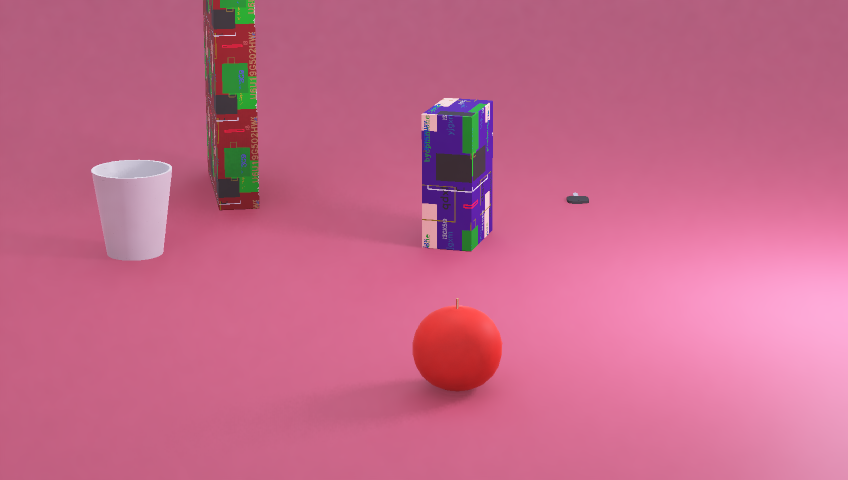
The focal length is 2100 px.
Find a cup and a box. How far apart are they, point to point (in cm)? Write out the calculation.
Cup: pixel (133, 207), depth ≈ 235.9 cm
Box: pixel (457, 174), depth ≈ 239.7 cm
Offset in the image plane ≈ 36.6 cm
Depth offset = 239.7 - 235.9 = 3.8 cm
Straight-line distance = √(offset in the image plane² + depth offset²) = √(36.6² + 3.8²) = 36.8 cm
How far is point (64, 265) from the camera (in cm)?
236.6
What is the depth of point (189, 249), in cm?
242.9
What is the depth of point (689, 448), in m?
1.815
